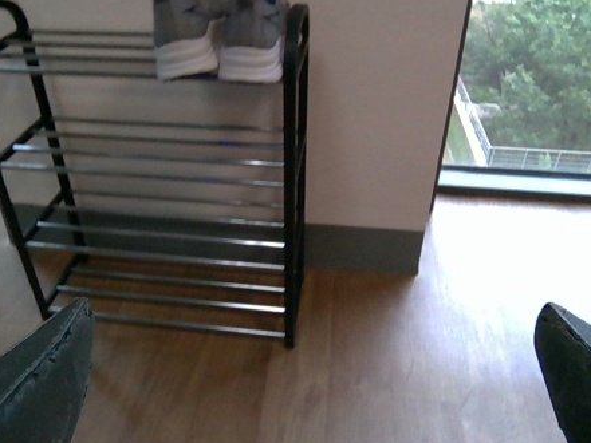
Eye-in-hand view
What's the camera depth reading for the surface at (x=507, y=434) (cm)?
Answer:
84
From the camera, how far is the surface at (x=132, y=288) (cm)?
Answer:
107
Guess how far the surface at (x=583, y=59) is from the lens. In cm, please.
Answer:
121
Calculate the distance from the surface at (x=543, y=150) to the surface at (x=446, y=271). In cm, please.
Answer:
46
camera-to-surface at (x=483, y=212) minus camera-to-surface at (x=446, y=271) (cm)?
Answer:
19
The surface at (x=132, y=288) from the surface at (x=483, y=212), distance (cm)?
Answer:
86
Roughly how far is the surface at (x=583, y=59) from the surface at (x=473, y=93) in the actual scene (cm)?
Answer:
24
